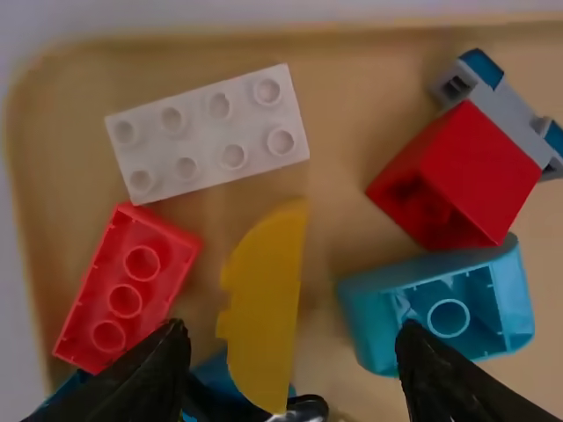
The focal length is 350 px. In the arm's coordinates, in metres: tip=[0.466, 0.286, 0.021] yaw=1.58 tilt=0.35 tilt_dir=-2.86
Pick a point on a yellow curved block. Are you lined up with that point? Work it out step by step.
Yellow curved block: pixel (268, 300)
Spot straight below the gripper: (293, 326)
Error right in the picture ≈ -0.007 m
Error up in the picture ≈ 0.008 m
Picture right, in the arm's axes = (cos(yaw), sin(yaw)) = (cos(1.58), sin(1.58)) = (-0.009, 1.000)
Picture up, in the arm's axes = (-sin(yaw), cos(yaw)) = (-1.000, -0.009)
Move = error right × picture right + error up × picture up = -0.007 × (-0.009, 1.000) + 0.008 × (-1.000, -0.009) = (-0.008, -0.007) m
Goal = tip + move = (0.466, 0.286) + (-0.008, -0.007) = (0.458, 0.279) m
Length of the move = √((-0.008)² + (-0.007)²) = 0.011 m
Lined up (within 0.02 m)? 0.011 < 0.02, so yes
